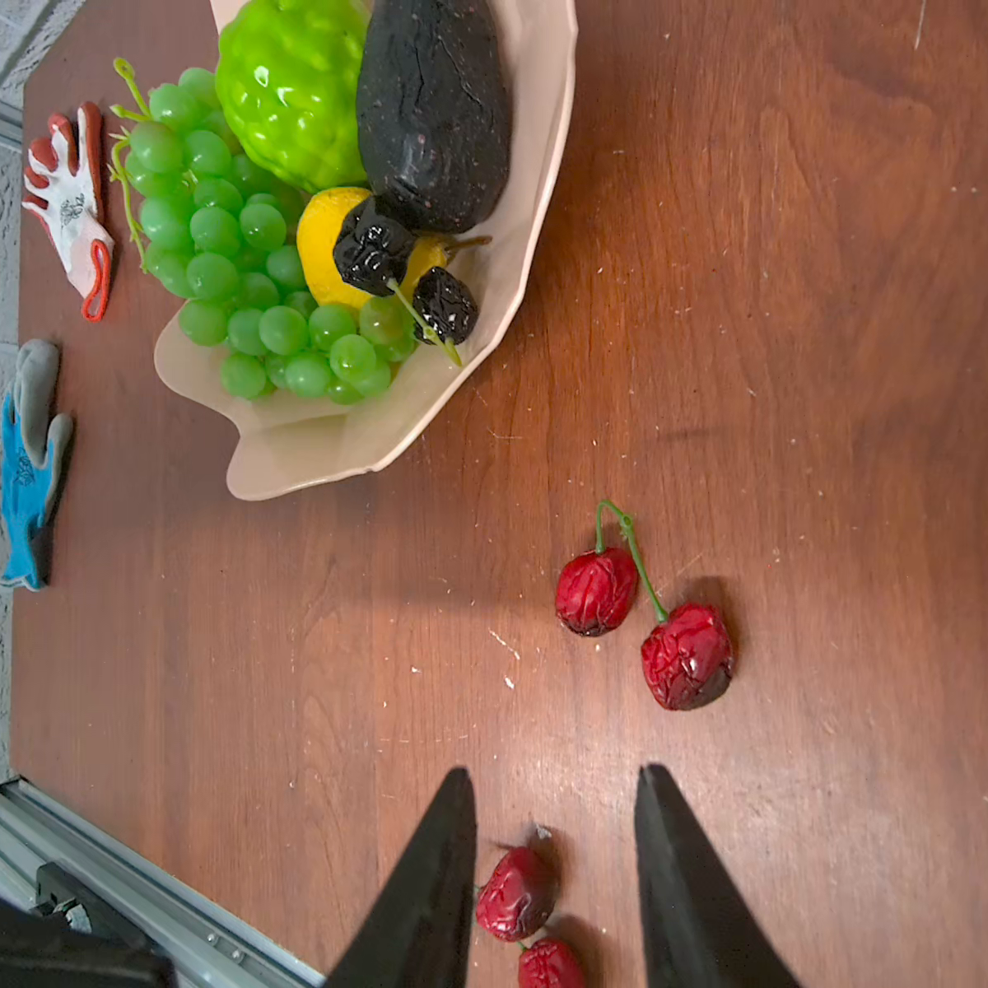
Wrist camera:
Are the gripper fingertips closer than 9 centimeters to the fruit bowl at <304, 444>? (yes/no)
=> no
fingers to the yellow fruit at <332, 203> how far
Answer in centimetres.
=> approx. 22.2 centimeters
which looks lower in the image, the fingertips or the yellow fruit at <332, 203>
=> the fingertips
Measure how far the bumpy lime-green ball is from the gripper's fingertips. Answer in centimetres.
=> approx. 25.6 centimeters
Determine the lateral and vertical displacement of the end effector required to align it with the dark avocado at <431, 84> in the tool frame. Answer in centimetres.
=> left 4.1 centimeters, up 11.6 centimeters
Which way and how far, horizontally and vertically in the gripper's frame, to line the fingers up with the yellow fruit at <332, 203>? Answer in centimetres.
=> left 8.8 centimeters, up 8.1 centimeters
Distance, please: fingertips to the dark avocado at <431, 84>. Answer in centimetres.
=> approx. 20.8 centimeters
